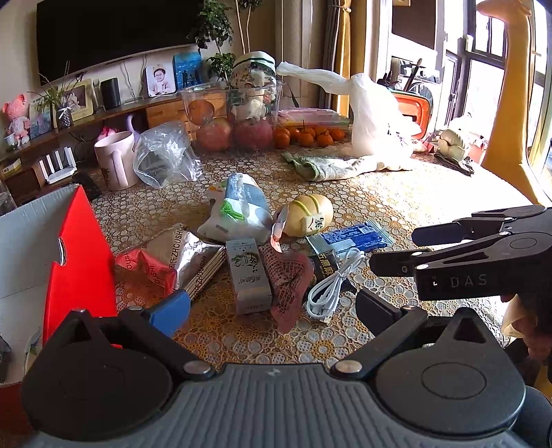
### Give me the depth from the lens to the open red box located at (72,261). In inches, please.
around 6.0in

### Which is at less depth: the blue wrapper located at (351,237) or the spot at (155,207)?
the blue wrapper located at (351,237)

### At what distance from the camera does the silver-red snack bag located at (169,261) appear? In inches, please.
around 9.2in

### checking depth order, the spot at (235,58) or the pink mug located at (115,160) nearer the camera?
the pink mug located at (115,160)

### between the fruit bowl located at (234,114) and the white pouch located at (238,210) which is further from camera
the fruit bowl

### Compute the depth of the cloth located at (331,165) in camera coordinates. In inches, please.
around 17.7in

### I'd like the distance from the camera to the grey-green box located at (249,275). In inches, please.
around 8.8in

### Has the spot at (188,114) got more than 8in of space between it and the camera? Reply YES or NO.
YES

